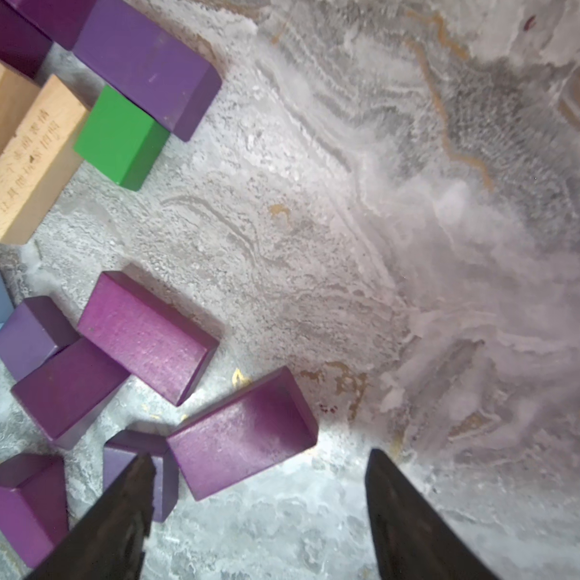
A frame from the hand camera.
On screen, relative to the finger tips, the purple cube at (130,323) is higher.
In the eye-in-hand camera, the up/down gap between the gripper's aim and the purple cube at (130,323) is 1.0 cm up.
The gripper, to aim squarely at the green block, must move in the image up.
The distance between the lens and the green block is 13.9 cm.
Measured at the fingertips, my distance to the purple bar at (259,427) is 3.6 cm.
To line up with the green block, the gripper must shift left.
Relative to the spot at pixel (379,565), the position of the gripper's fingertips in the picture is higher.
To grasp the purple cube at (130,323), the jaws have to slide left.
